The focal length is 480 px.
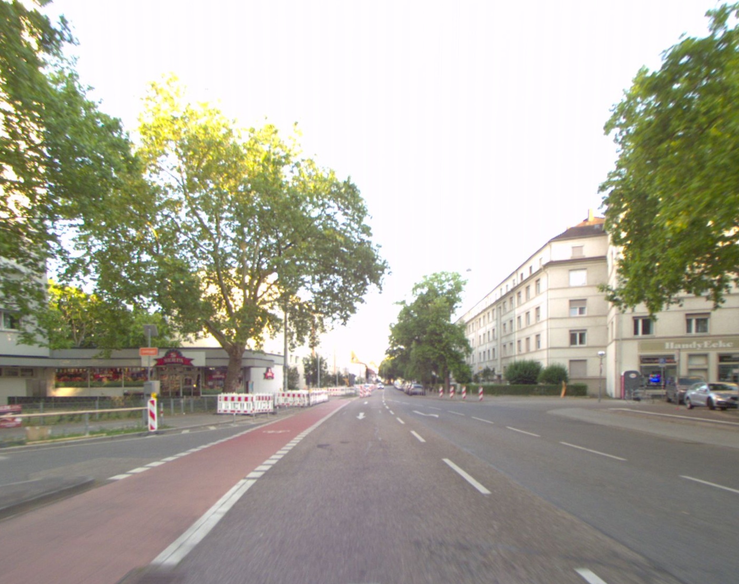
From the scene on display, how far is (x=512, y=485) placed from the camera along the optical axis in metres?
7.09

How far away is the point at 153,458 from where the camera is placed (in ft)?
34.1

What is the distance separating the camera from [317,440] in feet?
44.1

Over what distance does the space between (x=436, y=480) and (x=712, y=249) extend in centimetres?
2004

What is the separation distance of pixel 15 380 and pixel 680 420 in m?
37.3

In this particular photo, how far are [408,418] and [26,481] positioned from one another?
15.3m

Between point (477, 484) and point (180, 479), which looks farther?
point (180, 479)

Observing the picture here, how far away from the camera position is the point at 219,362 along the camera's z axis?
33.4 m

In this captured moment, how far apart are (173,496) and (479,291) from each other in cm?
6505

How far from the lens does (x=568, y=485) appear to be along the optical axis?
7.13 metres

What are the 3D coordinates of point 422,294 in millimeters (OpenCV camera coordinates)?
(7091, 691, 67046)

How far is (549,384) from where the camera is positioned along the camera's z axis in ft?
137

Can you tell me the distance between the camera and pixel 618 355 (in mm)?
39125

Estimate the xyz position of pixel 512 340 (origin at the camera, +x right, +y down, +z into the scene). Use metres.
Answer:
(18.87, 6.67, 64.62)

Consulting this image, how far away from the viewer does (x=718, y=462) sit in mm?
9988

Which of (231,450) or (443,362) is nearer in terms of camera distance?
(231,450)

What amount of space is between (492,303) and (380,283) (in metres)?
51.1

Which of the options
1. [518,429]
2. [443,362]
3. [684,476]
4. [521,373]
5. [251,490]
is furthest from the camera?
[443,362]

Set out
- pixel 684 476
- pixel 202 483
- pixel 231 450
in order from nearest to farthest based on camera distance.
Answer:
pixel 202 483
pixel 684 476
pixel 231 450

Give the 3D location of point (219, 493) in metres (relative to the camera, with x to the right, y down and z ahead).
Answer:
(-2.29, 3.02, 6.78)

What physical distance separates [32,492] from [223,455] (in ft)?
15.3

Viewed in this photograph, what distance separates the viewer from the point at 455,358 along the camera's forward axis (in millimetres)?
64752
